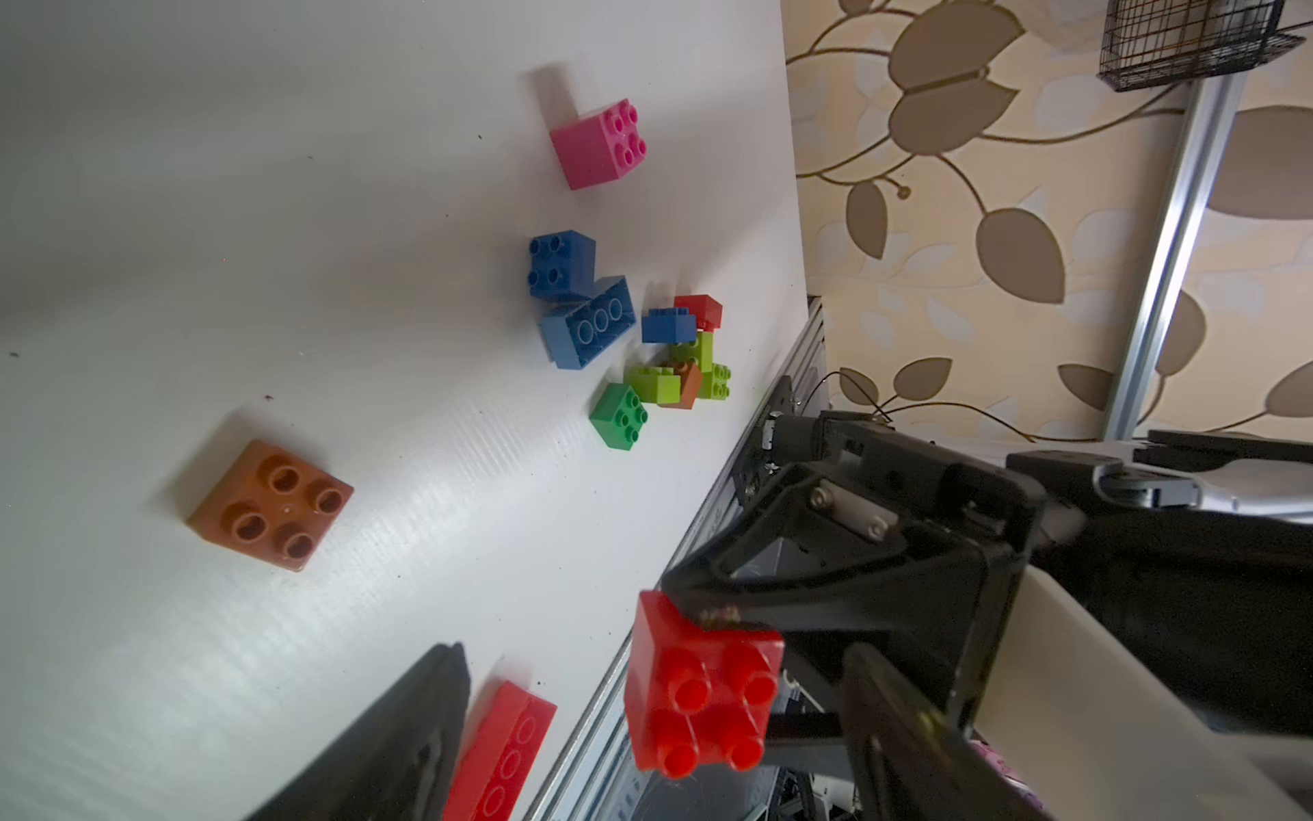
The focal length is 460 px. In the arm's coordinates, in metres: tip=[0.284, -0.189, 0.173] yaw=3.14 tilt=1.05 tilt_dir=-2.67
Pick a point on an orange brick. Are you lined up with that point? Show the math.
Orange brick: pixel (270, 504)
Where the gripper would land if it went straight down: (319, 532)
Error right in the image: about -0.020 m
Error up in the image: about 0.017 m
Image right, in the arm's axes = (cos(yaw), sin(yaw)) = (cos(3.14), sin(3.14)) = (-1.000, 0.002)
Image up, in the arm's axes = (-sin(yaw), cos(yaw)) = (-0.002, -1.000)
Move = error right * image right + error up * image up = -0.020 * (-1.000, 0.002) + 0.017 * (-0.002, -1.000) = (0.020, -0.017) m
New position = tip + move = (0.284, -0.189) + (0.020, -0.017) = (0.304, -0.206) m
Length of the move = sqrt(0.020^2 + (-0.017)^2) = 0.026 m
Lined up (within 0.02 m)? 0.026 >= 0.02, so no
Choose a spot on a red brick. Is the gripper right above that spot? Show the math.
Red brick: pixel (704, 696)
Where the gripper would land if it went straight down: (319, 532)
Error right in the image: about 0.018 m
Error up in the image: about -0.016 m
Image right, in the arm's axes = (cos(yaw), sin(yaw)) = (cos(3.14), sin(3.14)) = (-1.000, 0.002)
Image up, in the arm's axes = (-sin(yaw), cos(yaw)) = (-0.002, -1.000)
Move = error right * image right + error up * image up = 0.018 * (-1.000, 0.002) + (-0.016) * (-0.002, -1.000) = (-0.018, 0.016) m
New position = tip + move = (0.284, -0.189) + (-0.018, 0.016) = (0.266, -0.173) m
Length of the move = sqrt((-0.018)^2 + 0.016^2) = 0.024 m
Lined up (within 0.02 m)? 0.024 >= 0.02, so no
